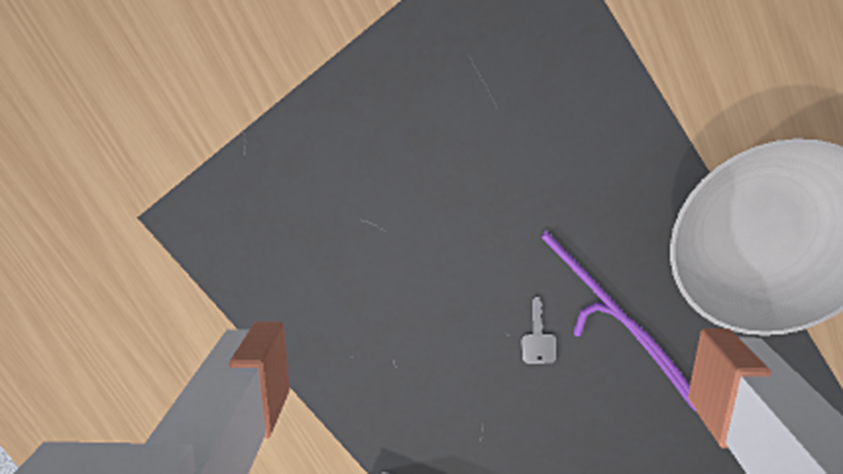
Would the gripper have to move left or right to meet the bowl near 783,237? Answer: Right
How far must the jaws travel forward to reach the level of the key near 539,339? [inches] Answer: 10.2 in
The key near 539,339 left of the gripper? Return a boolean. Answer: False
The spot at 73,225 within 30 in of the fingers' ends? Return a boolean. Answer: True
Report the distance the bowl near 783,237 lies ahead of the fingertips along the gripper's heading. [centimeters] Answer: 24.7 cm
